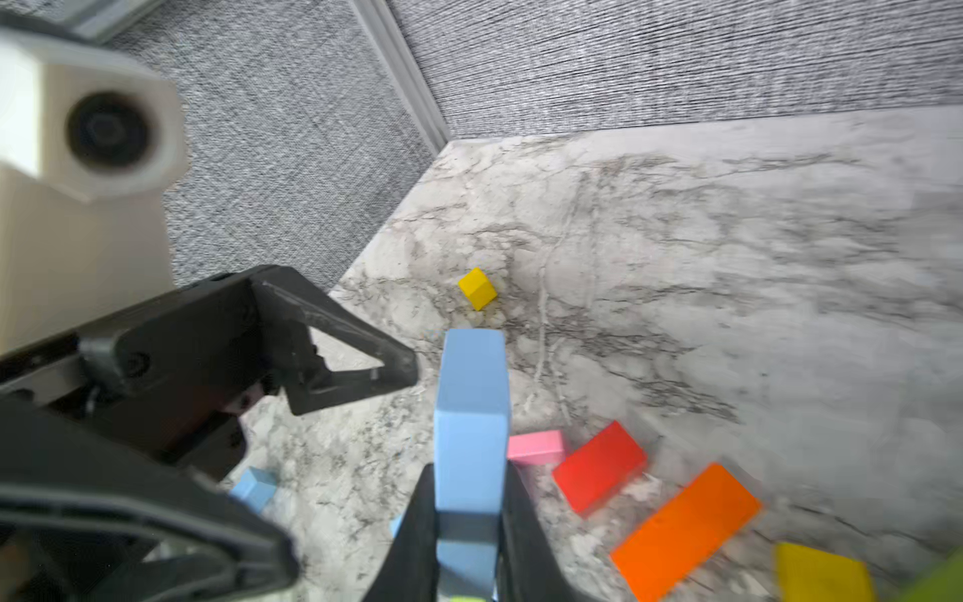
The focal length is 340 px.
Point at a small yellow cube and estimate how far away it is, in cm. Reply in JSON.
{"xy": [477, 287], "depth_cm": 39.2}
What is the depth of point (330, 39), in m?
0.581
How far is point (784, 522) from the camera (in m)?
0.200
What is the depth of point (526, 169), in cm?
53.2
